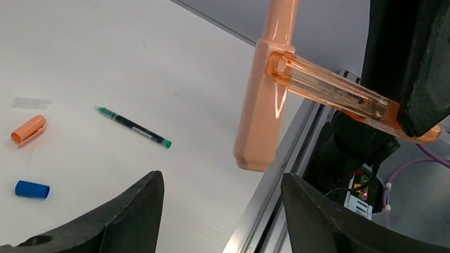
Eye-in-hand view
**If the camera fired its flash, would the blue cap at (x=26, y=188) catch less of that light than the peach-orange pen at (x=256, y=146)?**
yes

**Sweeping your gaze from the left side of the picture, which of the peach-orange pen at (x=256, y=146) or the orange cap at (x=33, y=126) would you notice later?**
the peach-orange pen

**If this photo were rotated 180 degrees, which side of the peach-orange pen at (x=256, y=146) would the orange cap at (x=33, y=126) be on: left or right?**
right

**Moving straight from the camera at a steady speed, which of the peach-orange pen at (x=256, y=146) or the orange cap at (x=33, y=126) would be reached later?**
the orange cap

